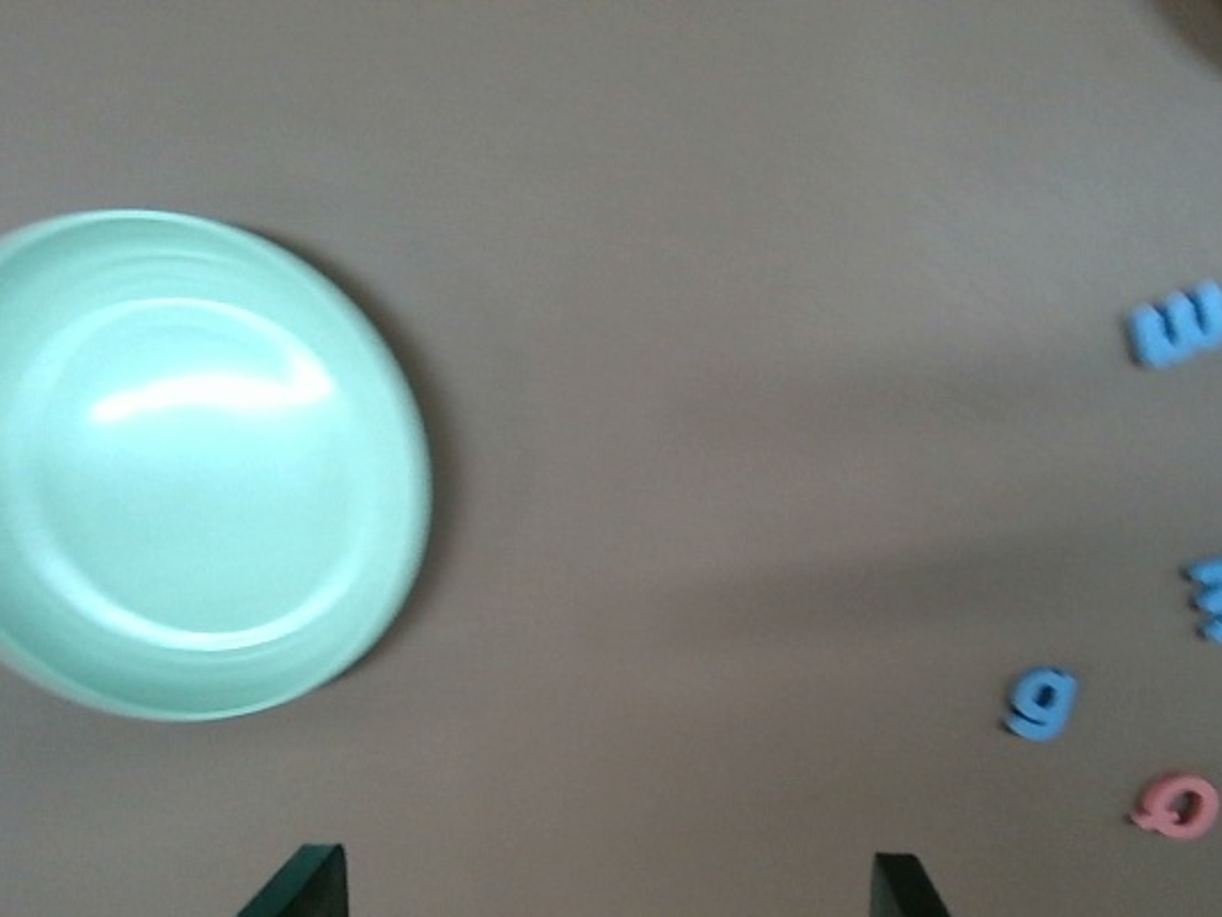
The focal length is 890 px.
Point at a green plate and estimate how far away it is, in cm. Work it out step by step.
Position in the image: (179, 471)
Endpoints: (178, 214), (178, 718)
Span in pixels = 718 − 214 = 504 px
Physical span ≈ 19.9 cm
Distance from the camera = focal length × physical span ÷ span in pixels = 890 × 19.9 ÷ 504 = 35.1 cm
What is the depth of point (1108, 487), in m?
0.39
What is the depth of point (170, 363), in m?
0.35
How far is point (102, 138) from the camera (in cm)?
34.0
